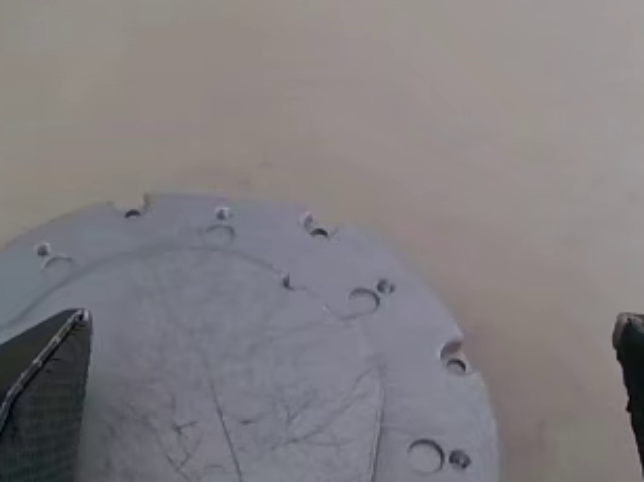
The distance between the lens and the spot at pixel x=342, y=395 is 111 mm.
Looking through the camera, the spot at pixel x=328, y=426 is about 108 mm away.
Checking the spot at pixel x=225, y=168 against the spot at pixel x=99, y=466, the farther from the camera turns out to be the spot at pixel x=225, y=168.
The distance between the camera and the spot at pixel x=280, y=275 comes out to 121 mm.
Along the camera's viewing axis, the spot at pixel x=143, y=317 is 116 mm out.
